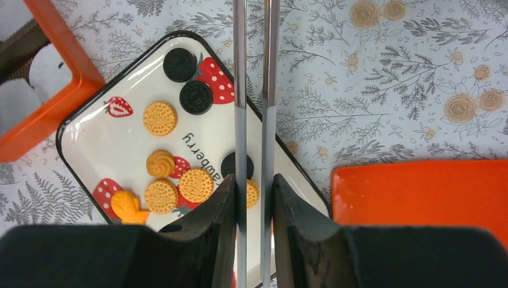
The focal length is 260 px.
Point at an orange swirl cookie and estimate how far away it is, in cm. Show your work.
Pixel: (161, 159)
Opposite edges: (146, 163), (174, 163)
Span in pixels = 174 - 146 = 28 px
Actual span ≈ 3.9 cm
Depth = focal length · actual span / span in pixels = 260 · 3.9 / 28 = 36.2 cm
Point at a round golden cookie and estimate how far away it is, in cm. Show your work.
Pixel: (159, 115)
Opposite edges: (147, 130), (172, 106)
Span in pixels = √((172 - 147)² + (130 - 106)²) = 35 px
Actual span ≈ 4.9 cm
Depth = focal length · actual span / span in pixels = 260 · 4.9 / 35 = 36.4 cm
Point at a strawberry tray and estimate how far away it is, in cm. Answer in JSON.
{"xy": [106, 143], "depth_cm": 38.1}
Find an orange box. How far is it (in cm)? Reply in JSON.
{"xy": [39, 124], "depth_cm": 35.1}
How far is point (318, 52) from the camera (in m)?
0.359
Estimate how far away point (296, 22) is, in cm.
36.0
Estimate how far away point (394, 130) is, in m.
0.353
